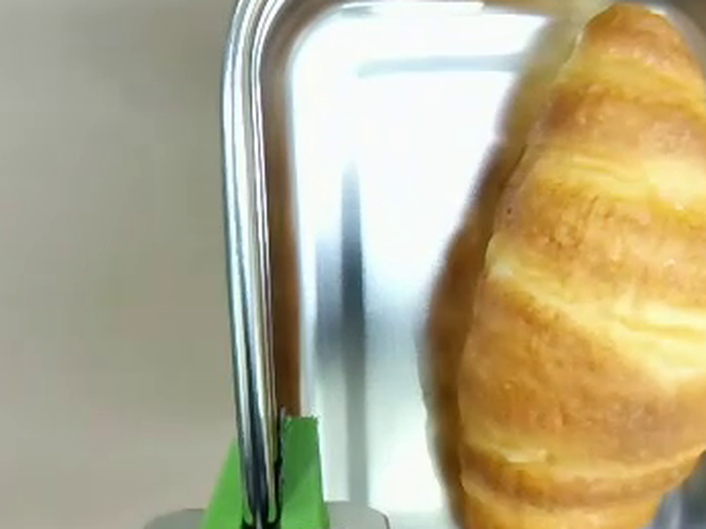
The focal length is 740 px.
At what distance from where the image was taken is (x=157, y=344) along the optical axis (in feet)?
1.107

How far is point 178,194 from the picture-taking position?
0.326 m

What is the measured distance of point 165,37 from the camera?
31.1 cm

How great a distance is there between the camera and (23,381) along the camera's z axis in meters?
0.330

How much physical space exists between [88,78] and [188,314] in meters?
0.118

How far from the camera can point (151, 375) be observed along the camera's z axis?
34.0 centimetres

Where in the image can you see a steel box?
(237,161)

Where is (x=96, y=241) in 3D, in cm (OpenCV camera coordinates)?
(-11.6, -1.1, 32.3)

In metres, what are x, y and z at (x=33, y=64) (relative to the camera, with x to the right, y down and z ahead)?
(-0.142, -0.091, 0.303)

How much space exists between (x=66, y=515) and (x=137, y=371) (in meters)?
0.092

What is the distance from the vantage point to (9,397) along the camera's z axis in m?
0.330

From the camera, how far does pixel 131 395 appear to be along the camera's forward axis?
34.0 centimetres

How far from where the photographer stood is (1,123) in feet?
1.001
